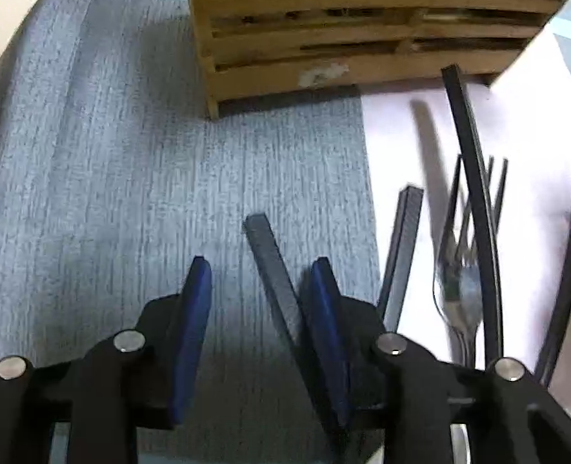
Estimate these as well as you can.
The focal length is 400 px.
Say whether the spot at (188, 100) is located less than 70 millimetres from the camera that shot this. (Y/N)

N.

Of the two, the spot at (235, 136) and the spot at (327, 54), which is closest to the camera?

The spot at (327, 54).

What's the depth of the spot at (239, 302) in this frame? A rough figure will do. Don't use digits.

One hundred nineteen millimetres.

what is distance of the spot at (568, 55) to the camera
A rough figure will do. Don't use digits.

One hundred fifty-nine millimetres.

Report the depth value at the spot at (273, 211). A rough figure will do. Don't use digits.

One hundred twenty-nine millimetres.

